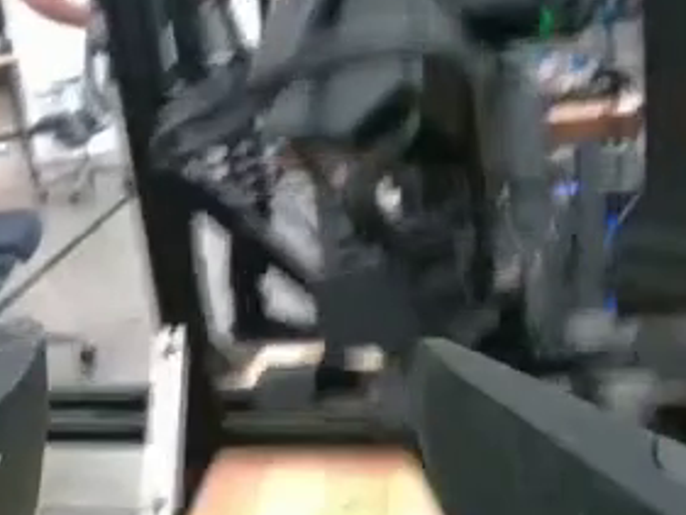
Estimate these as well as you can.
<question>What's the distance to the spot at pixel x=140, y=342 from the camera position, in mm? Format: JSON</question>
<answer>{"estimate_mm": 2829}</answer>
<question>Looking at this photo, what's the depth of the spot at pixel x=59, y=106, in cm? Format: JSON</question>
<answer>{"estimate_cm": 500.9}</answer>
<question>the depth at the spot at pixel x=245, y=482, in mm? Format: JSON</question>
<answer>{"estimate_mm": 604}</answer>
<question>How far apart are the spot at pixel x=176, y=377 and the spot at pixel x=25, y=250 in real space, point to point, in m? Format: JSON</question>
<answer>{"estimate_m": 2.075}</answer>
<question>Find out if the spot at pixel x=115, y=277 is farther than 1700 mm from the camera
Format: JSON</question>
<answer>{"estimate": true}</answer>
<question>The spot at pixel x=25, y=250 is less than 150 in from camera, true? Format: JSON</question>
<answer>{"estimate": true}</answer>
